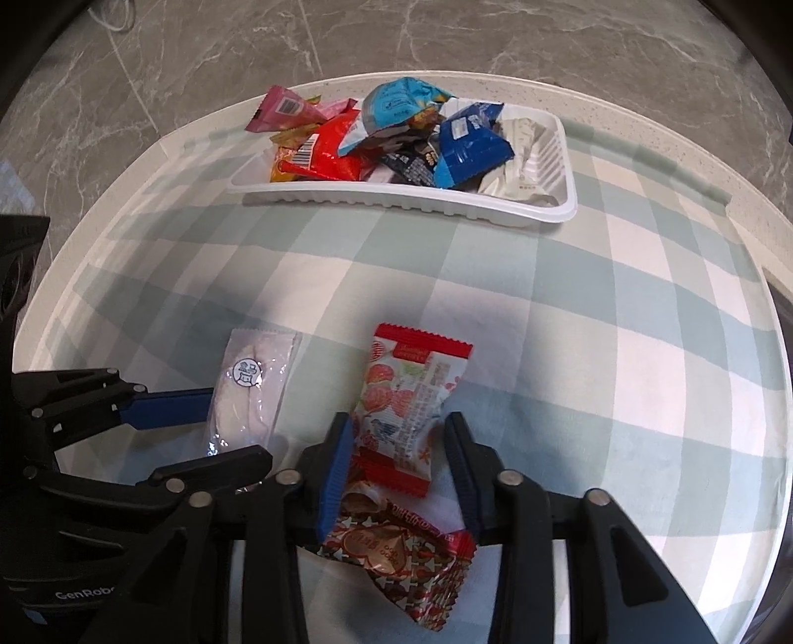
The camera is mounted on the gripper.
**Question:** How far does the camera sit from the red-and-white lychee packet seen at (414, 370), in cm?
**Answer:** 12.7 cm.

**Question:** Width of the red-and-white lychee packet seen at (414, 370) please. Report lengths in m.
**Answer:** 0.034 m.

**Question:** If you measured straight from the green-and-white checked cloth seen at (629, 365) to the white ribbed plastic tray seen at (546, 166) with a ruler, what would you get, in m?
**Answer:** 0.164 m.

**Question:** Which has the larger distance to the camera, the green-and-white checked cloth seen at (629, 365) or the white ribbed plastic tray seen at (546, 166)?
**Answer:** The white ribbed plastic tray.

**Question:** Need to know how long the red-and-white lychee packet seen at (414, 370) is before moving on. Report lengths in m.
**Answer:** 0.068 m.

